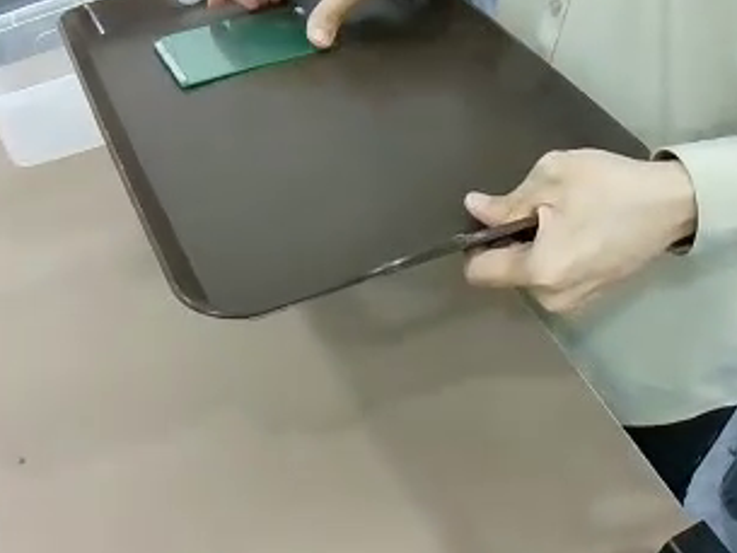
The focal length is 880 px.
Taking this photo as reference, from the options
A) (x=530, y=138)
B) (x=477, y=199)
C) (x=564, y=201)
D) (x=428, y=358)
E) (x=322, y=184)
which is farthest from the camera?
(x=428, y=358)

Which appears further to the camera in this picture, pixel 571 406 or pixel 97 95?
pixel 571 406

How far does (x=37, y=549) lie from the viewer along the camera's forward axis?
54.7 cm

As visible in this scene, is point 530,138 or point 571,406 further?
point 571,406

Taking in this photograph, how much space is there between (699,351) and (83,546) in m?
0.488

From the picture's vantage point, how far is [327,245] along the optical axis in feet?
1.554

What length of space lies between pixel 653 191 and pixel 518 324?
25.8cm

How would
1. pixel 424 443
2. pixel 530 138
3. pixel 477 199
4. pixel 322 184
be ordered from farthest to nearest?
pixel 424 443 → pixel 530 138 → pixel 322 184 → pixel 477 199

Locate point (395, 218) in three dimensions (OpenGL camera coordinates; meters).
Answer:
(0.015, 0.033, -0.494)

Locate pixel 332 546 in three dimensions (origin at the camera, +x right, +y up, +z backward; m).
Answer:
(-0.025, -0.174, -0.540)

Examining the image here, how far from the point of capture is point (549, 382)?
628 millimetres

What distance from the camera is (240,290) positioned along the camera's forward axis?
447 mm

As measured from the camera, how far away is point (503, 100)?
0.587m

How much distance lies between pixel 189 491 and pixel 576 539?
0.868ft

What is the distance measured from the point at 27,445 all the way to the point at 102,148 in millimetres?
370

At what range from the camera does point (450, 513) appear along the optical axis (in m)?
0.553

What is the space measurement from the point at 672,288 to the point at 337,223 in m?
0.286

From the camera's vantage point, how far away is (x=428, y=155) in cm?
53.8

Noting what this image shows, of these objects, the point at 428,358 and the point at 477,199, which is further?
the point at 428,358

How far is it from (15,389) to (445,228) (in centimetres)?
38.4

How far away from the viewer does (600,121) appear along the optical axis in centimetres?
55.9

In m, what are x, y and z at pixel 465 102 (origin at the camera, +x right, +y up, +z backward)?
(0.065, 0.120, -0.585)

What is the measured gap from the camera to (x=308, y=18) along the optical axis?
2.094 ft
